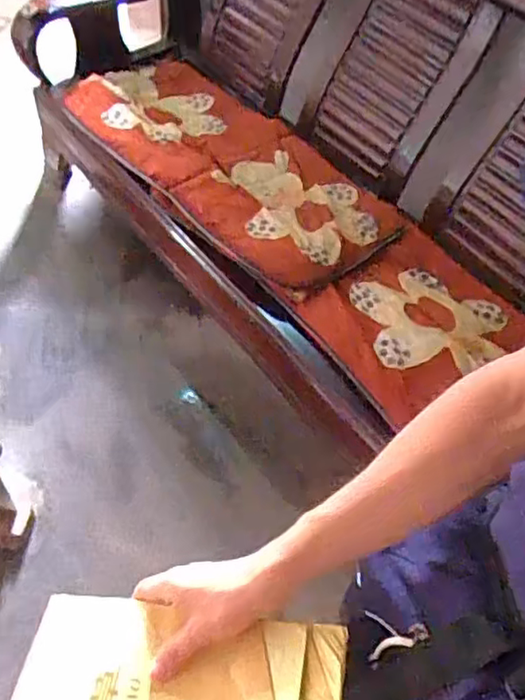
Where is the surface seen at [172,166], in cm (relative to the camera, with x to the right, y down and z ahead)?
(-22.5, -45.7, 153.0)

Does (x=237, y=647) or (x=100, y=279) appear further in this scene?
(x=100, y=279)

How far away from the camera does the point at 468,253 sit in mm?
1383

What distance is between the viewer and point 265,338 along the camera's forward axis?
1353mm

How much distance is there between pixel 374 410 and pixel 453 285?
351 mm

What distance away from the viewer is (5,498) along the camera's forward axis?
4.170ft

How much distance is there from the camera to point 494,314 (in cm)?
130.5

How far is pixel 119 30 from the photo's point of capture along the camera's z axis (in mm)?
1707

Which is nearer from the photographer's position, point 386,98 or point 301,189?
point 386,98

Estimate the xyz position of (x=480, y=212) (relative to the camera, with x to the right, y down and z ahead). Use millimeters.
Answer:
(458, -290, 1304)

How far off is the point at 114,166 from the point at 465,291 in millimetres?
930

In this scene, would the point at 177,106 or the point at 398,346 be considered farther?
the point at 177,106

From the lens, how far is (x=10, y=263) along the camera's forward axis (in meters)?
1.709

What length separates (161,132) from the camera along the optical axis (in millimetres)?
1534

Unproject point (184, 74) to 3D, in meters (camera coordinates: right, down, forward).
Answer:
(-0.232, -0.815, 1.812)

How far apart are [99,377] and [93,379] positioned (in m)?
0.019

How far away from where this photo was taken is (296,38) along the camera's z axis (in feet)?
5.269

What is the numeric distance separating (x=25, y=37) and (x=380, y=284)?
3.807ft

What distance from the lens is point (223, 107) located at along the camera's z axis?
5.358 feet

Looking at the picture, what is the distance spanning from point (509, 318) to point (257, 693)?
1.008 meters

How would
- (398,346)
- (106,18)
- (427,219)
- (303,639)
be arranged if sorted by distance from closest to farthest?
(303,639) → (398,346) → (427,219) → (106,18)

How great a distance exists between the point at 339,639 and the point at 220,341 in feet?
3.778

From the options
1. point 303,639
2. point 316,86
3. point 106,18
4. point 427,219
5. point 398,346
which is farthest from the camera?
point 316,86
